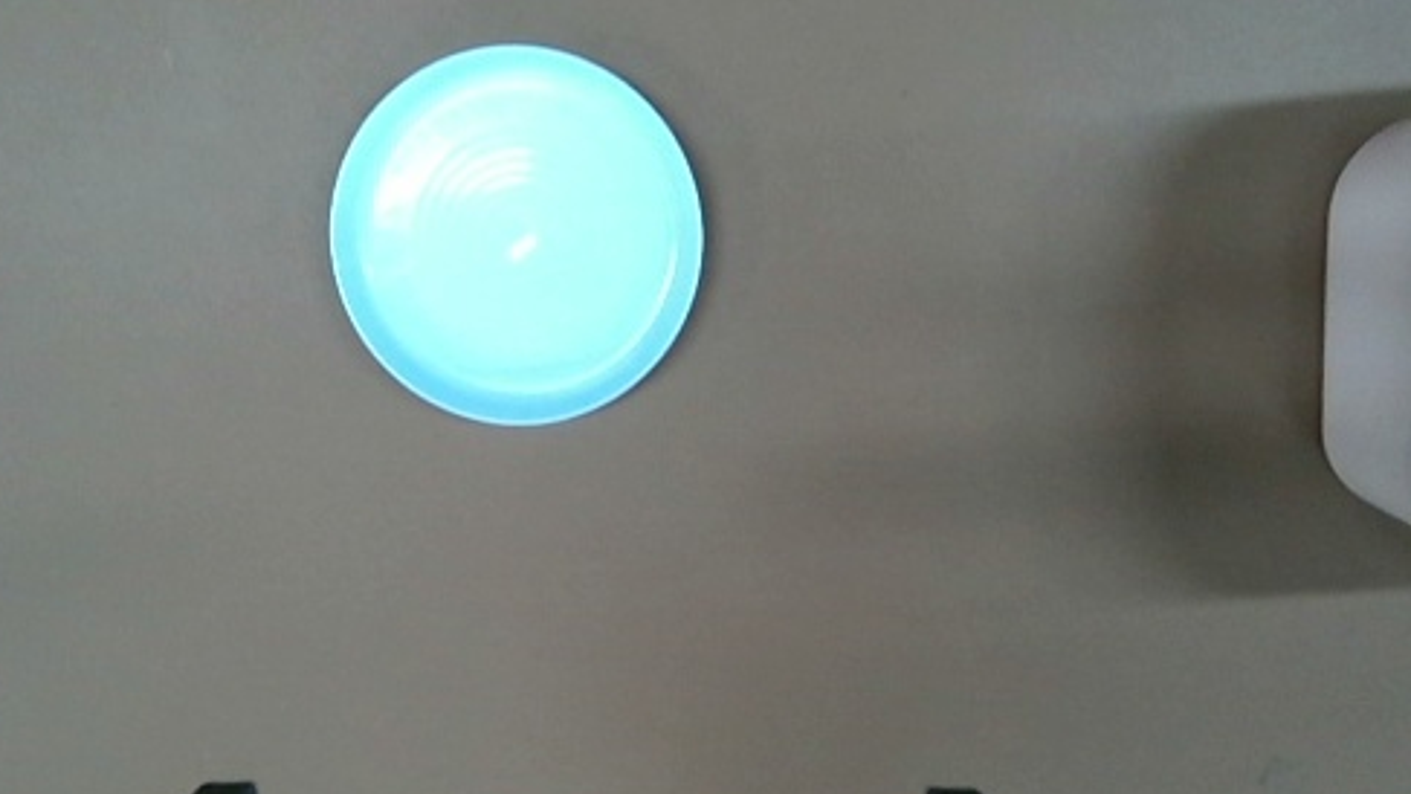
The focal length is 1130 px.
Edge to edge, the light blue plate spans 18.5 centimeters.
